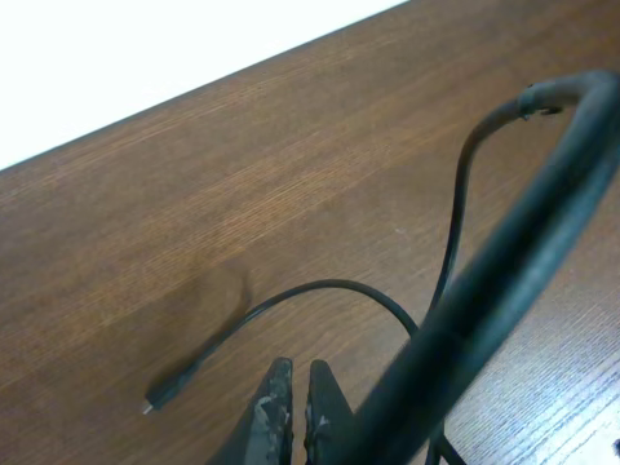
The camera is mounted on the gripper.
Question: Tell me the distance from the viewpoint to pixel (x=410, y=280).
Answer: 13.8 inches.

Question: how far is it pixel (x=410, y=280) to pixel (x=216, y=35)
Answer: 10.0 inches.

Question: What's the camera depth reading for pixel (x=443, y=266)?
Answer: 14.1 inches.

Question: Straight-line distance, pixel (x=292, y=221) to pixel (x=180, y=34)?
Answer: 6.5 inches.

